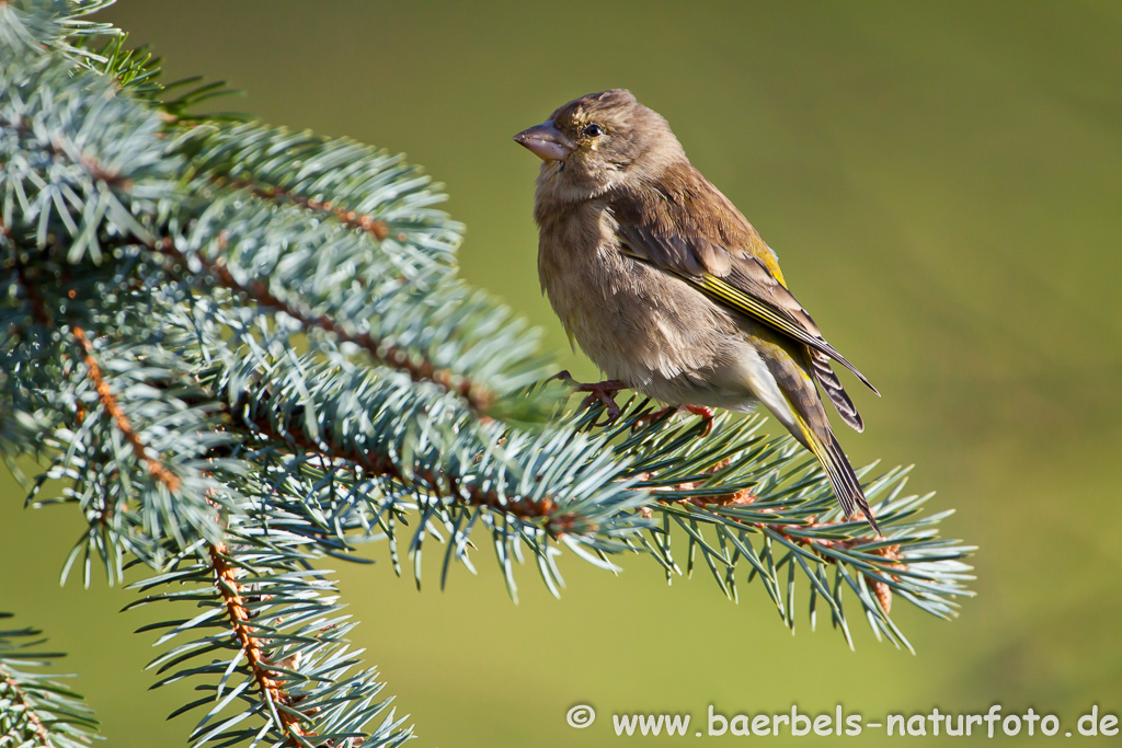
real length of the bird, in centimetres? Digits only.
14
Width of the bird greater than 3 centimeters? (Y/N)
Y
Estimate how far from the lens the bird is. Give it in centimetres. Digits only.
27
